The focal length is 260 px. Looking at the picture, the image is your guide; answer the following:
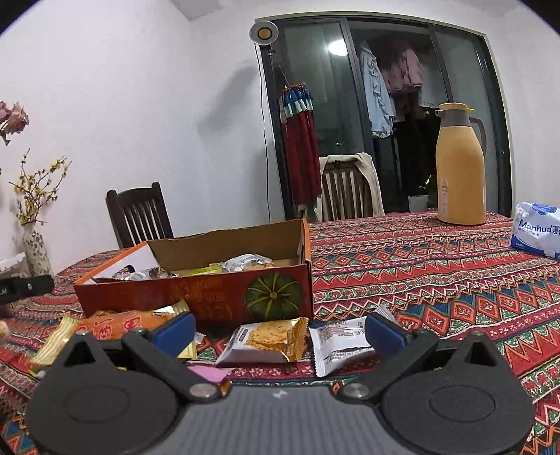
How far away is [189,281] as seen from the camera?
26.0 cm

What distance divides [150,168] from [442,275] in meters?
1.400

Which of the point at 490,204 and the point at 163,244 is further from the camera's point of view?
the point at 490,204

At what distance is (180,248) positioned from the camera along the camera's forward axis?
49.3 cm

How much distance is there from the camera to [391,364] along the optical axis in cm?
6.5

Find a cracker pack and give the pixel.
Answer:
(266,340)

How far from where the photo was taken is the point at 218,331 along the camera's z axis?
0.275 m

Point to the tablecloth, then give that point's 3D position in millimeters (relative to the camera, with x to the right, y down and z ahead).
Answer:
(420, 280), at (186, 37, 312)

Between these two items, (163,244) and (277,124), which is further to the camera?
(277,124)

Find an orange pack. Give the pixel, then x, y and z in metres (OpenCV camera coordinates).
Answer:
(123, 324), at (-0.150, 0.068, 0.208)

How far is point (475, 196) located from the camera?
19.47 inches

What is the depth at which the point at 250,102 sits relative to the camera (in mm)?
1804

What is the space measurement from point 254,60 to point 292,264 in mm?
2031

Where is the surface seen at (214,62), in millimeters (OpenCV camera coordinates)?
(-558, -1585, 1698)

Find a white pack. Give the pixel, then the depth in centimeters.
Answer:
(338, 345), 20.9 centimeters

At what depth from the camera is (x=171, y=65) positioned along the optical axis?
4.521 feet

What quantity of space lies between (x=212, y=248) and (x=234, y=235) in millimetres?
52

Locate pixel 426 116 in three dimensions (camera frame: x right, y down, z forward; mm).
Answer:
(2019, -1889, 2846)

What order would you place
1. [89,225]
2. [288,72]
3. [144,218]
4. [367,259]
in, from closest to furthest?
[367,259] < [89,225] < [144,218] < [288,72]

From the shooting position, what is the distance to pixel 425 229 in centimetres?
54.2

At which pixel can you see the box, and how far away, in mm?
(196,291), 263 mm

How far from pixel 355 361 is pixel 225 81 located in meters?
2.200
